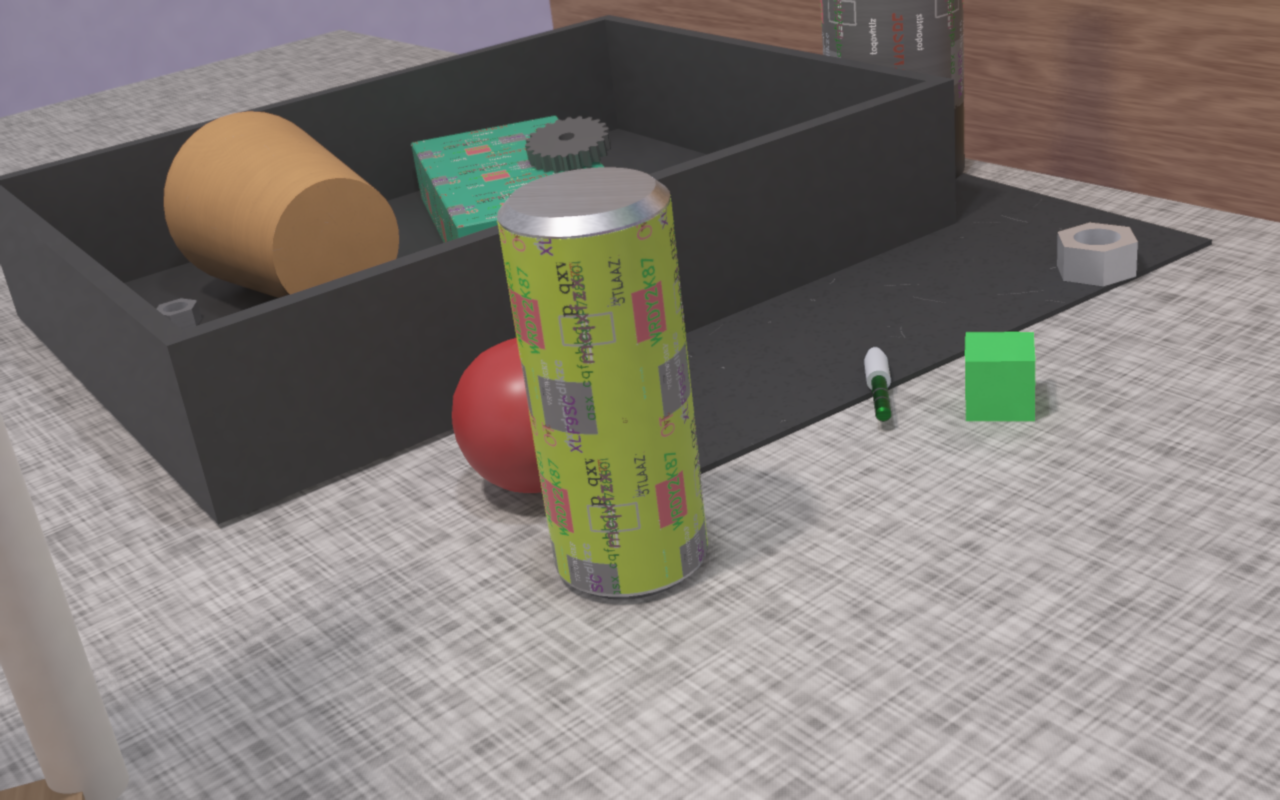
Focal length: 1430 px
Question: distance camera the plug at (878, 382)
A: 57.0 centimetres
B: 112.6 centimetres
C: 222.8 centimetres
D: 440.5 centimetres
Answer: A: 57.0 centimetres

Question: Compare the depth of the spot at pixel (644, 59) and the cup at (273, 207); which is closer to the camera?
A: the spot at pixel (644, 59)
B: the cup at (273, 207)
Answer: B: the cup at (273, 207)

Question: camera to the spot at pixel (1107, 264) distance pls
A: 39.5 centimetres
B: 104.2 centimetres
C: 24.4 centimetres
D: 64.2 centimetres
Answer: D: 64.2 centimetres

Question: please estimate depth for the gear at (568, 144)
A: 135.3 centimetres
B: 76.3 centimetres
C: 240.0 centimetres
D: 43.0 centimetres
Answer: B: 76.3 centimetres

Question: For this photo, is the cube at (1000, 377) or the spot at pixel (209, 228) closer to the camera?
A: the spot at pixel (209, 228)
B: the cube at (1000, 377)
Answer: B: the cube at (1000, 377)

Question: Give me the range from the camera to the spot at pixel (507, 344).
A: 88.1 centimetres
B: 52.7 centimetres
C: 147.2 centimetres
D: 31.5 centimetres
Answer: B: 52.7 centimetres

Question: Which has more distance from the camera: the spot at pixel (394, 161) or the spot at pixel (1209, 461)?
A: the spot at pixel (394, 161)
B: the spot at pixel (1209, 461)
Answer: A: the spot at pixel (394, 161)

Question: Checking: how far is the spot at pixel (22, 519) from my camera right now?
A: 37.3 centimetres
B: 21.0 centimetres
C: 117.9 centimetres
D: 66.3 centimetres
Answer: A: 37.3 centimetres

